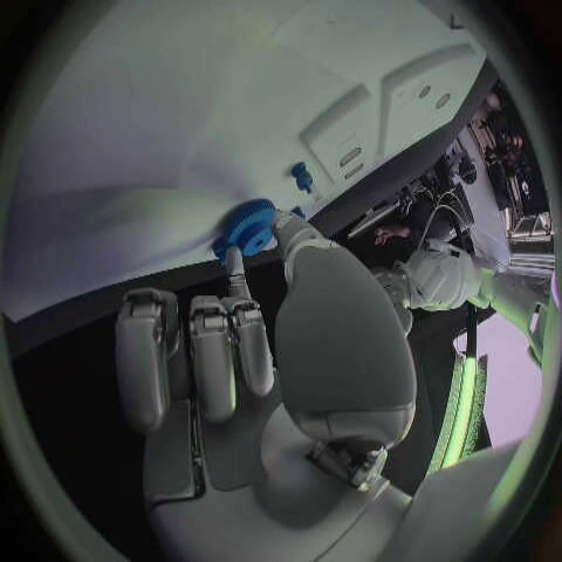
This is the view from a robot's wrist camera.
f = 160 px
The blue gear located at (246, 226) — depth? Reply in plain English.
The depth is 13.5 centimeters.
Say the depth of the point at (244, 212). Reply in plain English.
Around 12.7 centimeters.
How far off is the point at (308, 168) from whoever took this picture? Reply in plain English.
The camera is 12.6 centimeters from the point at (308, 168).
In terms of distance to the camera, which is greater: the point at (258, 169) or the point at (273, 183)? Reply in plain English.
The point at (273, 183) sits farther back.
